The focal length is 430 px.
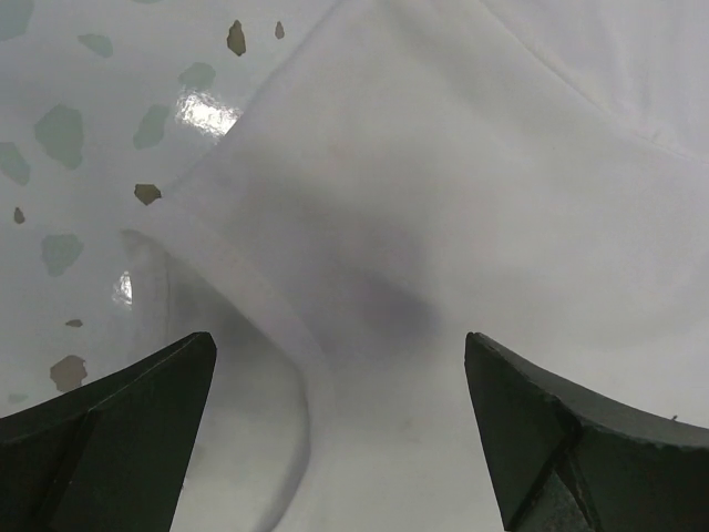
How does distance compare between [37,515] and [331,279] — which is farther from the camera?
[331,279]

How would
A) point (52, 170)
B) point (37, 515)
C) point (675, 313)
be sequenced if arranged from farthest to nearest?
point (675, 313)
point (52, 170)
point (37, 515)

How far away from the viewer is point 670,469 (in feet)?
0.171

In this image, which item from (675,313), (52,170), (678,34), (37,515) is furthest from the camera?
(675,313)

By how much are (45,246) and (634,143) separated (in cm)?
22.0

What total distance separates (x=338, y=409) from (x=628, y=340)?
0.131m

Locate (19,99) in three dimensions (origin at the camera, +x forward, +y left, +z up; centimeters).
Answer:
(13.4, 10.7, 5.3)

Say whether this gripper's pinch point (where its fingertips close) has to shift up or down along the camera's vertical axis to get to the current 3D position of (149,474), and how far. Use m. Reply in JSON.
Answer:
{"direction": "down", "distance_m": 0.024}

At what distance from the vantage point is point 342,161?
154 millimetres

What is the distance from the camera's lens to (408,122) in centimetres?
15.4

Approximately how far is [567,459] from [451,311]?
0.318 feet

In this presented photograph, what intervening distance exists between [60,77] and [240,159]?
60 mm

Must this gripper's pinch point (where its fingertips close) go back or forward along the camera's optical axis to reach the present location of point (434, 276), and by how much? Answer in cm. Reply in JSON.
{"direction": "forward", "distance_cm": 2.0}

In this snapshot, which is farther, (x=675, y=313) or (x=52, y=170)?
(x=675, y=313)

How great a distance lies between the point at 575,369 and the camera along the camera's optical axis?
188mm

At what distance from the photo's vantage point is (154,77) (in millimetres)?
139

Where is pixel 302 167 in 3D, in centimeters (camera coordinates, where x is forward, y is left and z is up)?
(15.2, 2.1, 3.6)

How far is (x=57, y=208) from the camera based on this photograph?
0.142m

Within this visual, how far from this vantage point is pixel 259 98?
145 millimetres

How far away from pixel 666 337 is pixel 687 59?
115mm

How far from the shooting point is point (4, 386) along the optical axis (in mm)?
152

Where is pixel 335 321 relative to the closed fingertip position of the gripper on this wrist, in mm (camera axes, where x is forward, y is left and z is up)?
(18, 2, 4)

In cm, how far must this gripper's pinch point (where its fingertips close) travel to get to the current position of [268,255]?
4.0

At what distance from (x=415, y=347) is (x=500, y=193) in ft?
0.225

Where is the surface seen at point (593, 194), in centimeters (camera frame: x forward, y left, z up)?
(17.1, -9.3, 3.0)

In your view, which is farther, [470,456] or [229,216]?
[470,456]

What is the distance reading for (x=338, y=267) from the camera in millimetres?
162
